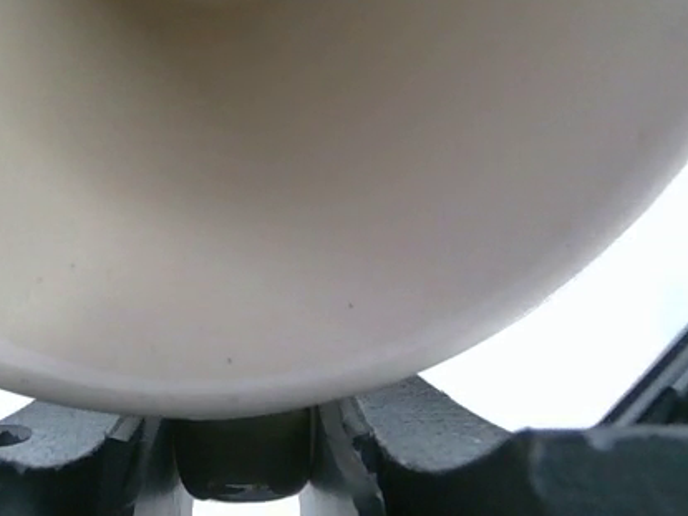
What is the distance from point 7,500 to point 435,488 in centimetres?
2.6

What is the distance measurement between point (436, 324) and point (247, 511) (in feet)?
1.092

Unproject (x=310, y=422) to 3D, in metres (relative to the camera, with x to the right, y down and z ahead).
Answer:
(-0.006, 0.024, 0.108)

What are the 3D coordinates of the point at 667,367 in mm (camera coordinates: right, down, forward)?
(242, 83, 584)

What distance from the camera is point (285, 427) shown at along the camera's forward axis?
106 mm

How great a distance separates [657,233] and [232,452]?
532 millimetres

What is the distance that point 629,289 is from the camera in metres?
0.551

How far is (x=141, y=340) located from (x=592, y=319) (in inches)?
19.61

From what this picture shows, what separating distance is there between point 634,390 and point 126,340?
21.71 inches

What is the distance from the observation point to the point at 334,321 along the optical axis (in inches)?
2.86

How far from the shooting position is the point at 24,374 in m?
0.063

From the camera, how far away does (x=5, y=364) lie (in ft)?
0.206

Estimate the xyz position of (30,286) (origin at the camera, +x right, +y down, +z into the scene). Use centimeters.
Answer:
(-3.2, 0.3, 7.0)

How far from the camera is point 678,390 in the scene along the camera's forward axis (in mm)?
590

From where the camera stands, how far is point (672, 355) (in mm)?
589

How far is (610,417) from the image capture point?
54.4 cm

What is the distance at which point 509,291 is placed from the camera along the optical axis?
0.069 meters
